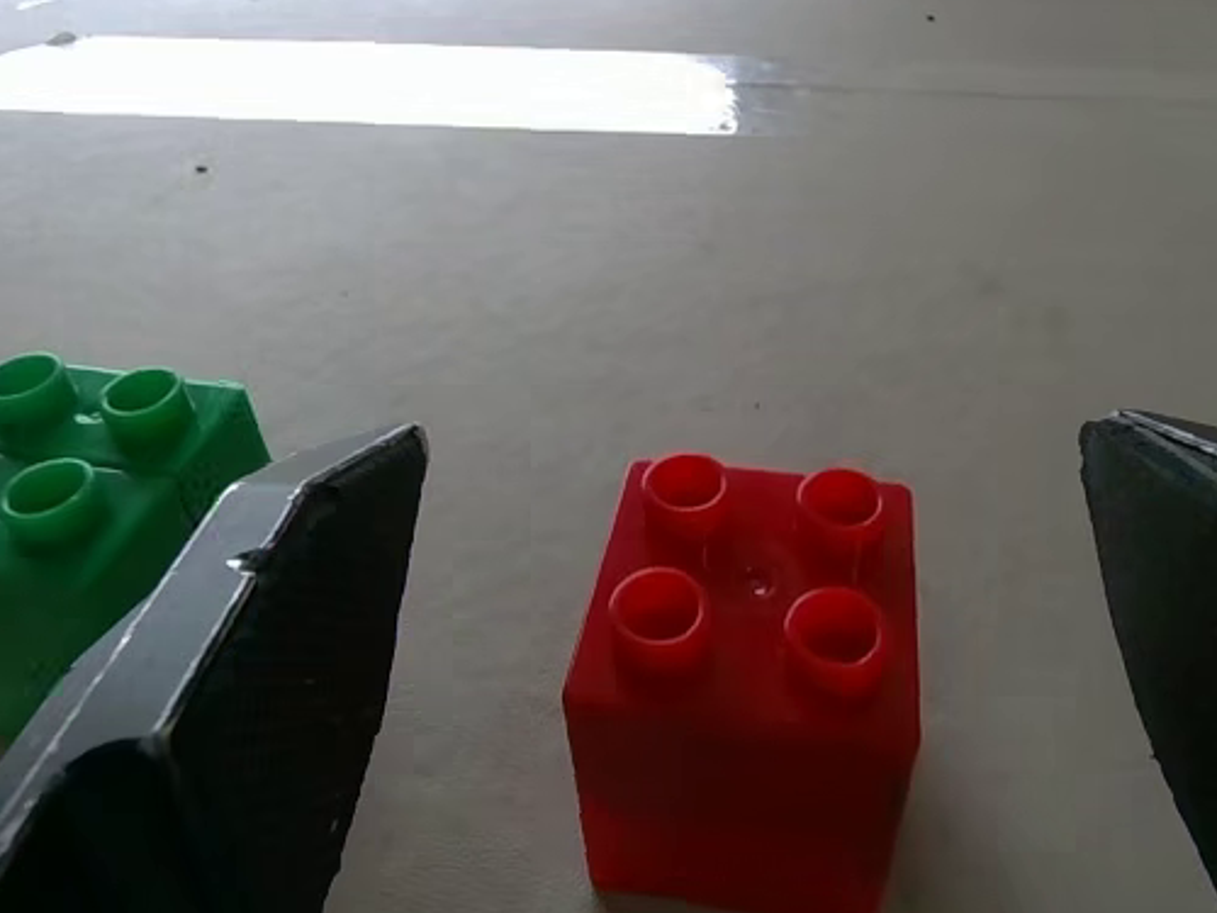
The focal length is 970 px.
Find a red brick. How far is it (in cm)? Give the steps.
Location: (750, 690)
Endpoints: (572, 659), (919, 710)
Apparent size = √((919 - 572)² + (710 - 659)²) = 351 px
True size ≈ 3.1 cm
Distance = focal length × true size / apparent size = 970 × 3.1 / 351 = 8.6 cm
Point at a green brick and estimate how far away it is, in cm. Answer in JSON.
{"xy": [52, 517], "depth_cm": 9.7}
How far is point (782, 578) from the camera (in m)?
0.098
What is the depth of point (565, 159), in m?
0.232
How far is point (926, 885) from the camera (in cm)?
10.1
